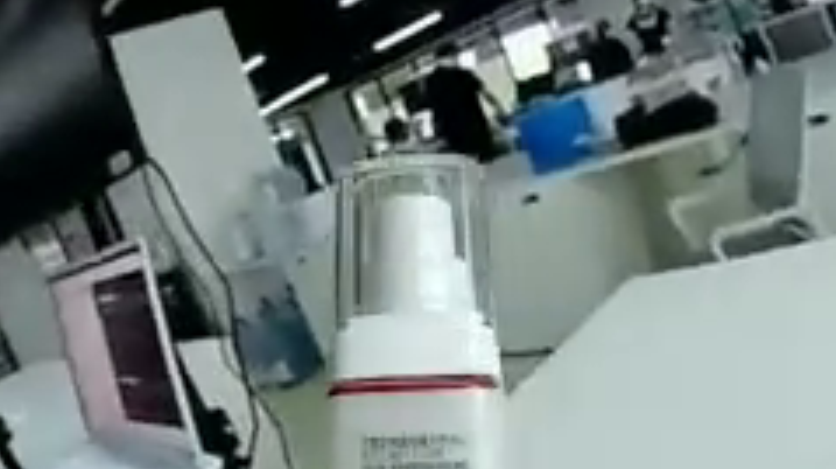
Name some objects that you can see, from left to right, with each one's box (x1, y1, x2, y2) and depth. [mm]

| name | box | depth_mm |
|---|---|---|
| blue box | [514, 94, 598, 175] | 2957 |
| white office chair | [668, 63, 819, 259] | 1965 |

